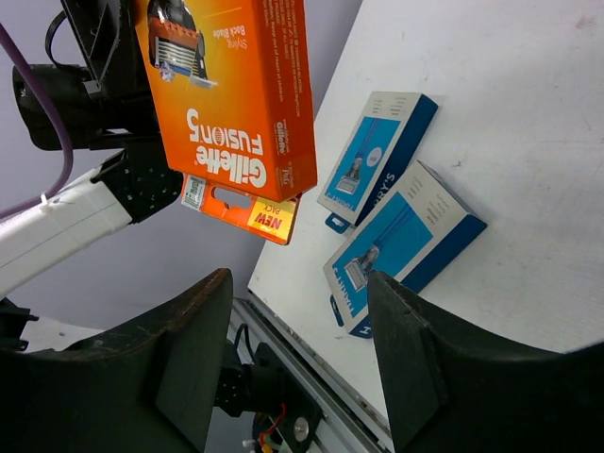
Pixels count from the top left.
Q1. Of the spot at (314, 237) and the spot at (430, 58), is the latter farther from the camera? Reply YES or NO.
A1. NO.

Q2. Is the spot at (290, 73) more than 30 cm from where the picture was taken? Reply YES or NO.
A2. NO.

Q3. More than 9.1 cm between the camera and the spot at (497, 371)? Reply YES or NO.
A3. NO.

Q4. Would the spot at (384, 65) be farther from the viewpoint than the spot at (412, 348)? Reply YES or NO.
A4. YES.

Q5. Depth of the spot at (467, 114) from the viewer in centimeters? Reply in plain English.
A5. From where the picture was taken, the spot at (467, 114) is about 43.5 cm away.

Q6. Please determine how far apart the spot at (412, 348) and the spot at (430, 58) are. Report lengths in centimeters. Reply in plain English.
A6. The vector from the spot at (412, 348) to the spot at (430, 58) has a length of 53.9 cm.

Q7. what is distance between the spot at (497, 371) and the spot at (314, 237)
Report lengths in centimeters. Reply in plain English.
A7. distance from the spot at (497, 371) to the spot at (314, 237) is roughly 57.2 cm

